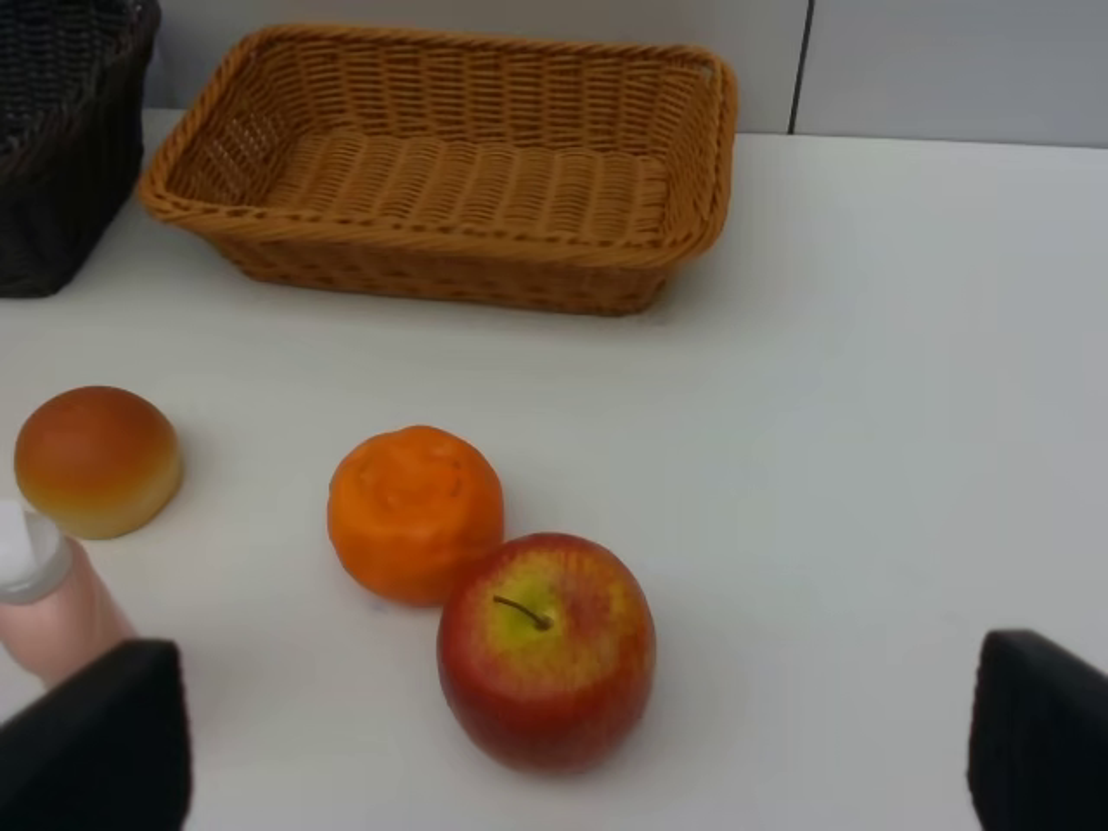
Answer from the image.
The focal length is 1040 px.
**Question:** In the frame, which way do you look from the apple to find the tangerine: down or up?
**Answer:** up

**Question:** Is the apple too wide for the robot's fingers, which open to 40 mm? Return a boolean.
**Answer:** True

